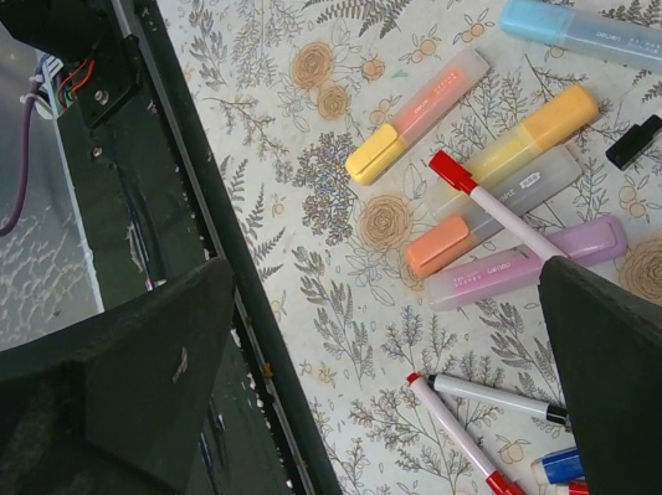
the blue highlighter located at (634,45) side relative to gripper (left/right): right
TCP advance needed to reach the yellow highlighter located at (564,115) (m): 0.16
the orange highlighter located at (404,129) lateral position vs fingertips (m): 0.01 right
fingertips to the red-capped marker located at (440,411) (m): 0.20
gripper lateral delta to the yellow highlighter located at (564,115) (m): 0.10 right
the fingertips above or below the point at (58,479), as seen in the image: above
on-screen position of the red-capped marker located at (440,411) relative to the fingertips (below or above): below
